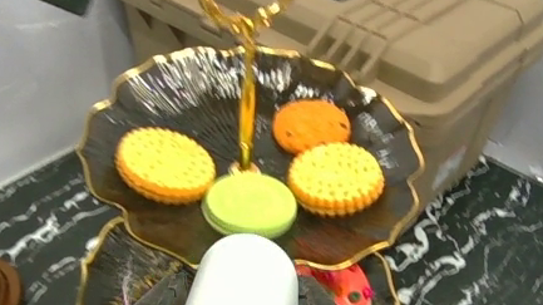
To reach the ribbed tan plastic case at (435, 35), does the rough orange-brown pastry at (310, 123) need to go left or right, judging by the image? right
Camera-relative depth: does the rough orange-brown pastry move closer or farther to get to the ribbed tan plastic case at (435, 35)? farther
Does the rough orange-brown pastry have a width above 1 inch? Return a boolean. true
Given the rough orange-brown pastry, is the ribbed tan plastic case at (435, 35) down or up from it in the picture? up
